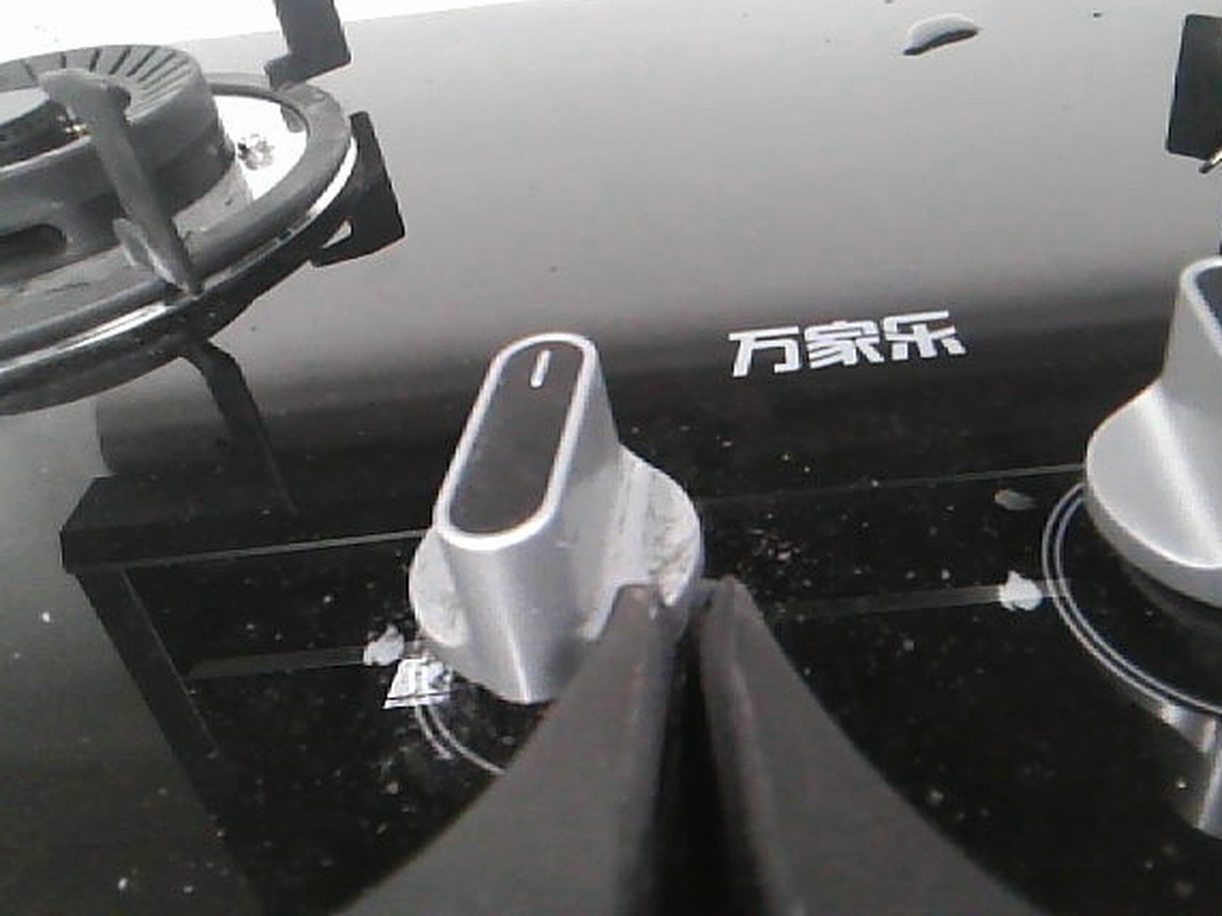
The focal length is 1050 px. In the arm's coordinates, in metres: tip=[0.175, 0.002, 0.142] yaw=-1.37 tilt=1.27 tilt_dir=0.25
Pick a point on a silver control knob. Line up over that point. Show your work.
Silver control knob: pixel (544, 510)
Where the gripper would land: (711, 833)
Gap right in the image ≈ -0.016 m
Gap up in the image ≈ 0.020 m
Image right, in the arm's axes = (cos(yaw), sin(yaw)) = (cos(-1.37), sin(-1.37)) = (0.199, -0.980)
Image up, in the arm's axes = (-sin(yaw), cos(yaw)) = (0.980, 0.199)
Move = gap right × image right + gap up × image up = -0.016 × (0.199, -0.980) + 0.020 × (0.980, 0.199) = (0.016, 0.020) m
Target = tip + move = (0.175, 0.002) + (0.016, 0.020) = (0.191, 0.022) m
Distance to move = √(0.016² + 0.020²) = 0.026 m
Lined up already (within 0.02 m)? 0.026 ≥ 0.02, so no
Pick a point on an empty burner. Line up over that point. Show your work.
Empty burner: pixel (127, 170)
Where the gripper would land: (711, 833)
Gap right in the image ≈ -0.131 m
Gap up in the image ≈ 0.151 m
Image right, in the arm's axes = (cos(yaw), sin(yaw)) = (cos(-1.37), sin(-1.37)) = (0.199, -0.980)
Image up, in the arm's axes = (-sin(yaw), cos(yaw)) = (0.980, 0.199)
Move = gap right × image right + gap up × image up = -0.131 × (0.199, -0.980) + 0.151 × (0.980, 0.199) = (0.122, 0.158) m
Target = tip + move = (0.175, 0.002) + (0.122, 0.158) = (0.297, 0.160) m
Distance to move = √(0.122² + 0.158²) = 0.200 m
Lined up already (within 0.02 m)? 0.200 ≥ 0.02, so no
